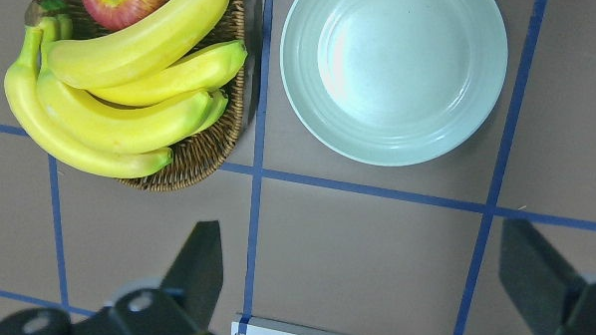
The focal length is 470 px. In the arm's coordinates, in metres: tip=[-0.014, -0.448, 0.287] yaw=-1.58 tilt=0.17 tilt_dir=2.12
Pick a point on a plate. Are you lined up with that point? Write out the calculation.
Plate: at (393, 57)
Where the gripper would land: (389, 68)
Gap right in the picture ≈ 0.004 m
Gap up in the picture ≈ 0.010 m
Picture right, in the arm's axes = (cos(yaw), sin(yaw)) = (cos(-1.58), sin(-1.58)) = (-0.009, -1.000)
Picture up, in the arm's axes = (-sin(yaw), cos(yaw)) = (1.000, -0.009)
Move = gap right · picture right + gap up · picture up = 0.004 · (-0.009, -1.000) + 0.010 · (1.000, -0.009) = (0.010, -0.004) m
Goal = tip + move = (-0.014, -0.448) + (0.010, -0.004) = (-0.004, -0.452) m
Distance to move = √(0.010² + (-0.004)²) = 0.011 m
Lined up (within 0.02 m)? 0.011 < 0.02, so yes
